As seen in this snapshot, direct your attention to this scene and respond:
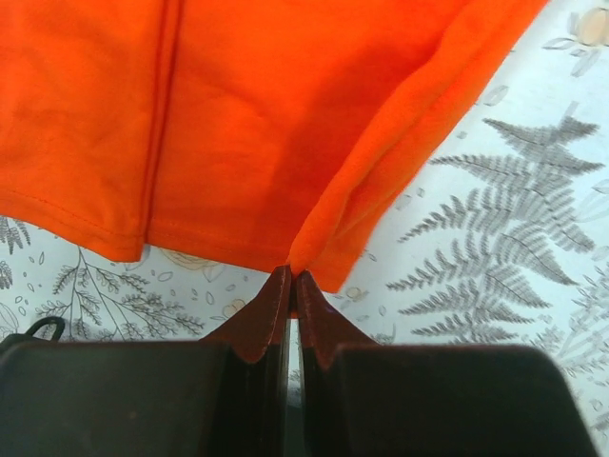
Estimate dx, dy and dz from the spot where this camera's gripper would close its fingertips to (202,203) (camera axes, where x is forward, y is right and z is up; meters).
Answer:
(0.032, -0.045, 0.032)

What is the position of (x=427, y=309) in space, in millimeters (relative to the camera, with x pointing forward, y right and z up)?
(211, 74, -44)

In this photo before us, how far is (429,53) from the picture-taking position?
0.477 ft

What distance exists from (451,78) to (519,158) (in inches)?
2.20

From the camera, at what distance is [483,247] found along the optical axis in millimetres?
191

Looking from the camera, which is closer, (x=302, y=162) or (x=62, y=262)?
(x=302, y=162)

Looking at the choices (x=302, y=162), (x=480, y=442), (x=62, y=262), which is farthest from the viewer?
(x=62, y=262)

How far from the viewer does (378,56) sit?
14.7cm

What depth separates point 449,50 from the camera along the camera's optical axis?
0.459 feet

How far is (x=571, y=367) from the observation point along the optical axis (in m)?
0.23

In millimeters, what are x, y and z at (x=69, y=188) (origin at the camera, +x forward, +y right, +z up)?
(177, -109, 21)

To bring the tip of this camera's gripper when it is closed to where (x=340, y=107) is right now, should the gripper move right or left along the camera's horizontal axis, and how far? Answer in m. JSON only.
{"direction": "right", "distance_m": 0.020}

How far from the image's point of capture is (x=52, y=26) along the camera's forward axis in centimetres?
14.5

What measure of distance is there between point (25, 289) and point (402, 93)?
0.23 metres

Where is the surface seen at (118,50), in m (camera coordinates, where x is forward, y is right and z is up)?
(0.147, -0.071, 0.072)

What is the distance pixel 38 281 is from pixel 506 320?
0.27 metres

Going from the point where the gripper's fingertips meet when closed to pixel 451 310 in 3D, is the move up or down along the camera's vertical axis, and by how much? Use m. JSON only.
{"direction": "down", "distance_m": 0.027}

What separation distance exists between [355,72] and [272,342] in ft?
0.39

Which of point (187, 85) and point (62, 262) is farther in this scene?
point (62, 262)

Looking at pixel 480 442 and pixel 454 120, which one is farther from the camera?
pixel 454 120

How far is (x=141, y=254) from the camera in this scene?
0.19 metres

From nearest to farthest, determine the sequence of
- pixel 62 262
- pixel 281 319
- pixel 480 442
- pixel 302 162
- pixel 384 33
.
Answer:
1. pixel 480 442
2. pixel 281 319
3. pixel 384 33
4. pixel 302 162
5. pixel 62 262

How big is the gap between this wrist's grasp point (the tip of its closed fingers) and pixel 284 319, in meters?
0.06

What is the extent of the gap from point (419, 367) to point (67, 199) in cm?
19.4

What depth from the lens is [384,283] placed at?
0.20 metres

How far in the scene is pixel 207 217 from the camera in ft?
0.61
